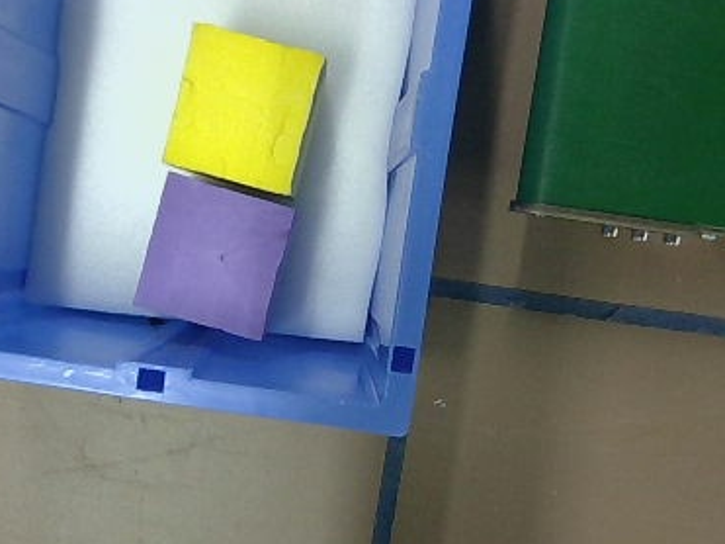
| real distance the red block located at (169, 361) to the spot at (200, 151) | Not visible. |
| Euclidean the yellow block located at (241, 108)–the spot at (643, 280) | 23.5 centimeters. |
